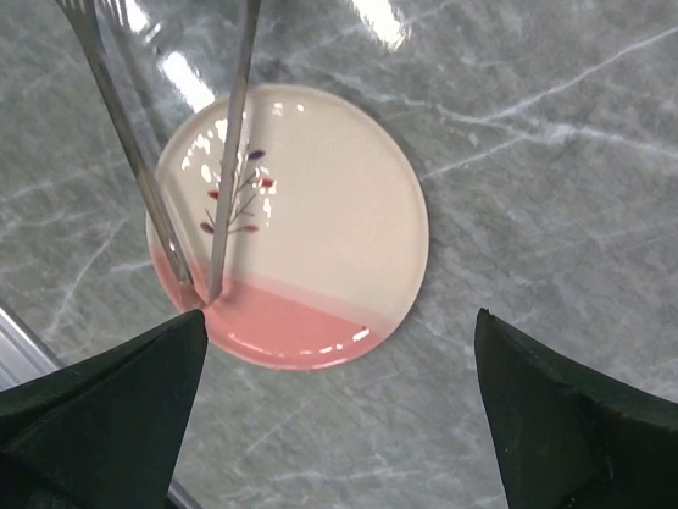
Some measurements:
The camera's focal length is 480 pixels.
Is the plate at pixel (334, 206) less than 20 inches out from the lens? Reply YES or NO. YES
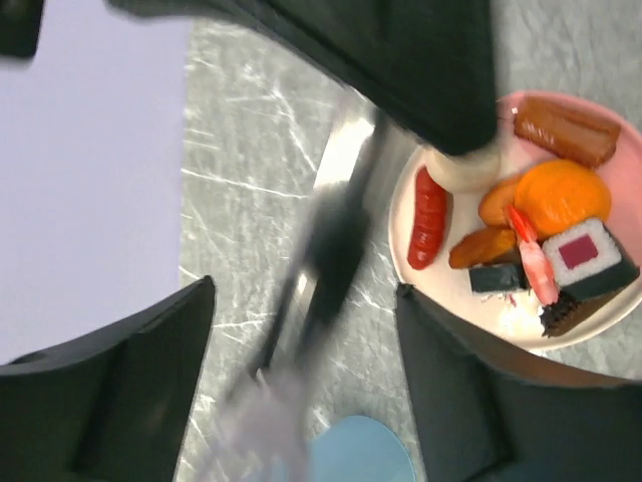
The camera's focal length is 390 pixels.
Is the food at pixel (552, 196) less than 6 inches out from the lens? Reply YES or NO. NO
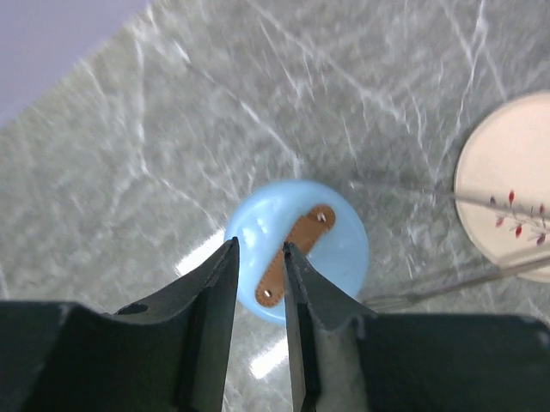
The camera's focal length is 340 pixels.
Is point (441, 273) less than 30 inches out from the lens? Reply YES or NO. YES
